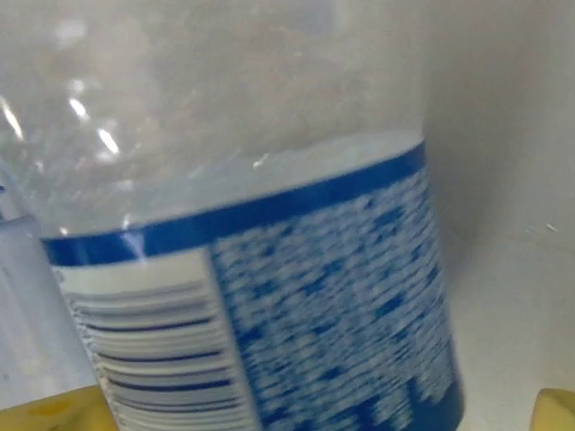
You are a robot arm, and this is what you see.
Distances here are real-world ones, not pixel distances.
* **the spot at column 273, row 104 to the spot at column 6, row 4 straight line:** 0.074 meters
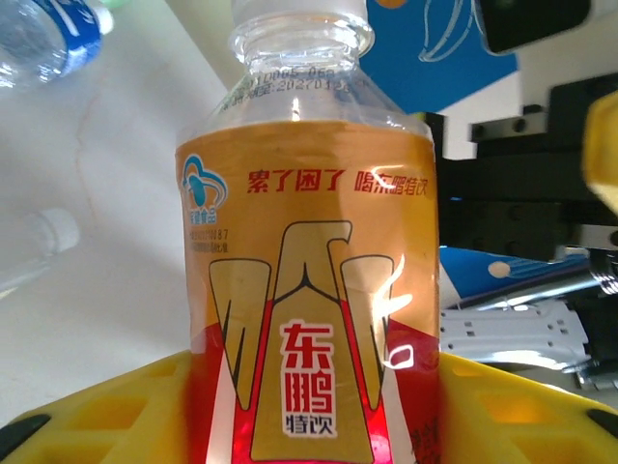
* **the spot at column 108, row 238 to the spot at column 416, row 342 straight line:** 0.325 meters
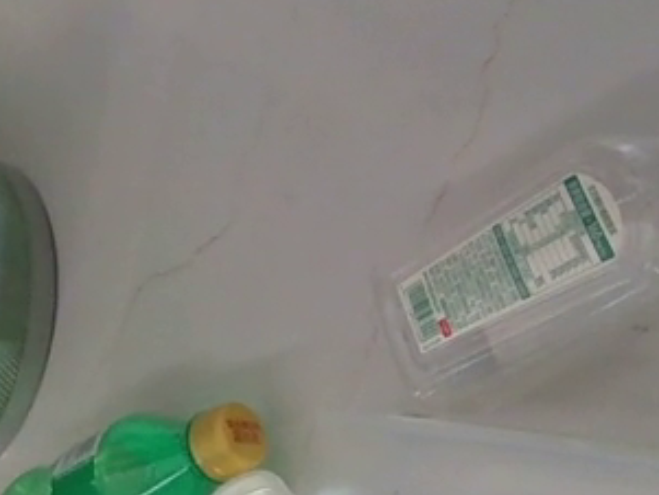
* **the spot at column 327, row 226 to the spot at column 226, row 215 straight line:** 0.067 meters
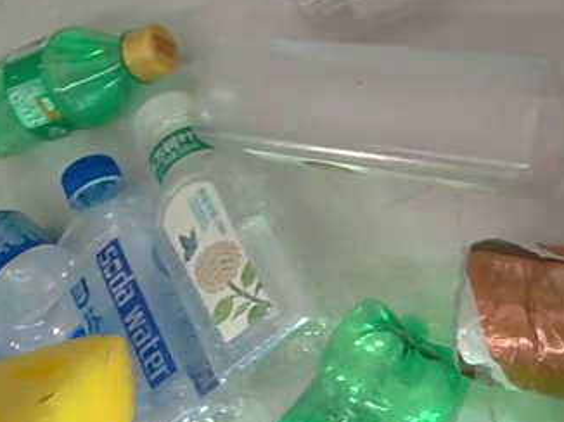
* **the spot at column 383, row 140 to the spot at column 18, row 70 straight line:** 0.229 meters
